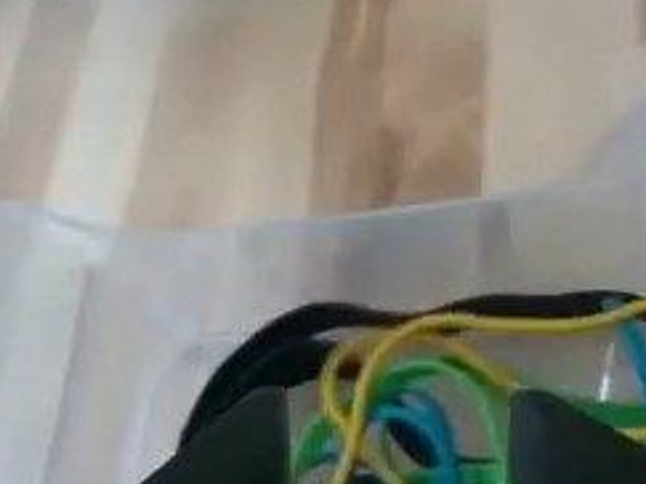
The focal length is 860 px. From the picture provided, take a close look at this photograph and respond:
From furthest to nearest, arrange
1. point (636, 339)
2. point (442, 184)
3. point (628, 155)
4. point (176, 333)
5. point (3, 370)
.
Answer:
point (3, 370) > point (176, 333) > point (442, 184) > point (628, 155) > point (636, 339)

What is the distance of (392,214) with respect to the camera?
25.7 cm

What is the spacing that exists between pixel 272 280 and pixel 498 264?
7.2 centimetres

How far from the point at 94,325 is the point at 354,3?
0.469ft

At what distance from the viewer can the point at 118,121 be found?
335mm

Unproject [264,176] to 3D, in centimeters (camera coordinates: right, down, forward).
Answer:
(-1.9, -2.1, 28.8)

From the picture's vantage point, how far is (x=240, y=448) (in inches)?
3.39

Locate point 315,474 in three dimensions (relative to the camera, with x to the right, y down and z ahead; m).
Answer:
(-0.002, 0.055, 0.202)

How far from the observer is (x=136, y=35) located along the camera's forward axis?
352mm

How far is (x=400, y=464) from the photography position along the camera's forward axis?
0.19 meters

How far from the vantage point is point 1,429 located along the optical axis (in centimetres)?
29.5

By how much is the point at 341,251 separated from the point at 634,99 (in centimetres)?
9.3

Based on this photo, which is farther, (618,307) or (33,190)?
(33,190)

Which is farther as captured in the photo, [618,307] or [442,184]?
[442,184]

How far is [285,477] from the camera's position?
0.317ft

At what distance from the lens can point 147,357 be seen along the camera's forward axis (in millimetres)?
277

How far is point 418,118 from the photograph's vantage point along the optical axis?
0.27 m

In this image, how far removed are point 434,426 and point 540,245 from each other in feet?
0.23

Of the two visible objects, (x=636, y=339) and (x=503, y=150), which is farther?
(x=503, y=150)

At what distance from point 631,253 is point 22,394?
20.5cm

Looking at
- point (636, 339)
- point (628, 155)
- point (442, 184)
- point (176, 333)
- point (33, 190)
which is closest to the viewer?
point (636, 339)

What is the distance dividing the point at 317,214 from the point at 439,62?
0.06 m

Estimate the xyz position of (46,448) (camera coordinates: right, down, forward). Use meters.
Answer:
(-0.091, 0.068, 0.281)
